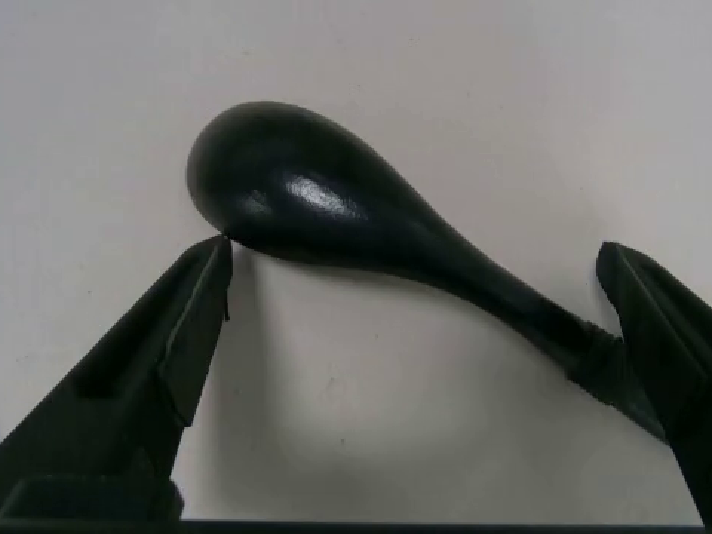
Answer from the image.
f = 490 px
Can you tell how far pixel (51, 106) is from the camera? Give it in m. 0.16 metres.
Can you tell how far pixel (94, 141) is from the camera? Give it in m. 0.16 metres.
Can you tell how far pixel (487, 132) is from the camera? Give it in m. 0.15 metres.
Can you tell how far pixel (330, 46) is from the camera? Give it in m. 0.17 metres.
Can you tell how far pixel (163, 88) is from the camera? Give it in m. 0.16 metres.
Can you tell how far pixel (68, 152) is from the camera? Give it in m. 0.16 metres.
